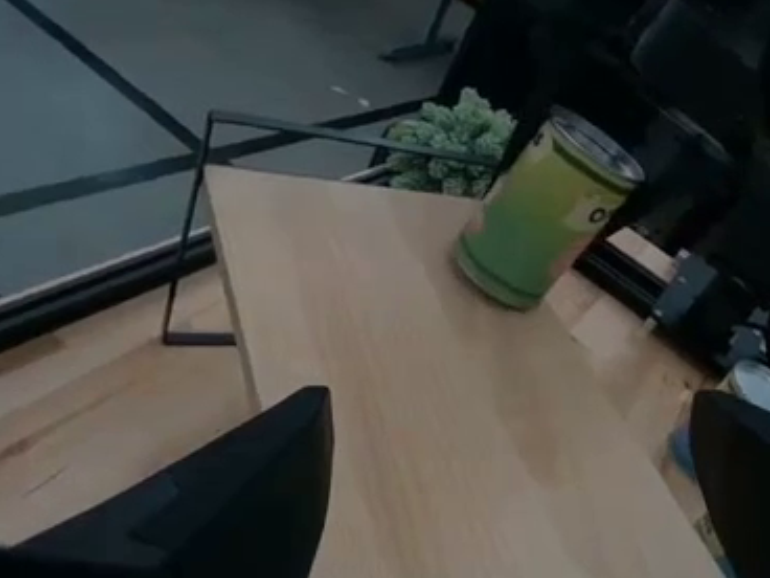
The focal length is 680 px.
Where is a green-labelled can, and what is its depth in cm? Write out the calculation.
Position in the image: (547, 208)
Edges: (479, 288), (605, 136)
Size in the image = sqrt((605 - 479)^2 + (288 - 136)^2) = 197 px
Actual size: about 11.2 cm
Depth = focal length * actual size / size in the image = 680 * 11.2 / 197 = 38.7 cm
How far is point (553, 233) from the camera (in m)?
0.382
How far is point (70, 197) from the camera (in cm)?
179.6
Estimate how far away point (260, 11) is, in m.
3.167
